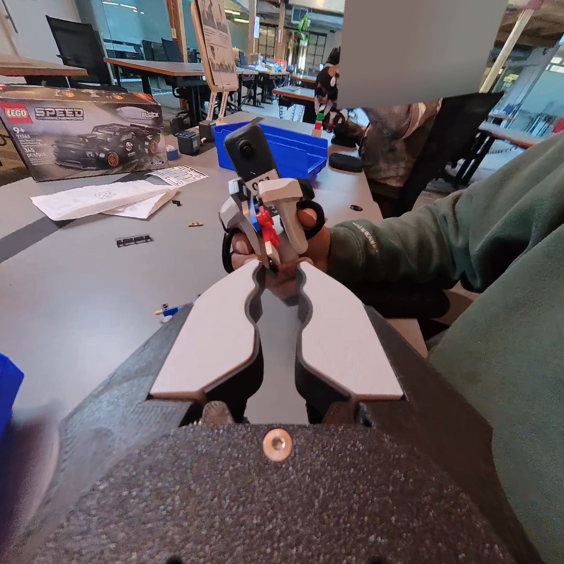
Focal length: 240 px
**Pixel (181, 46) and pixel (198, 411): which is further from the camera?**
pixel (181, 46)

**camera to pixel (276, 270) distance pls
I need it in cm.**
14.9

**Would pixel (282, 139) be farther from the viewpoint than pixel (285, 211)? (Y/N)**
Y

**Give me the range from the camera to pixel (549, 55). I need it in cm.**
413.4

**What's the distance to pixel (393, 119) from the camera position in cm?**
77.0

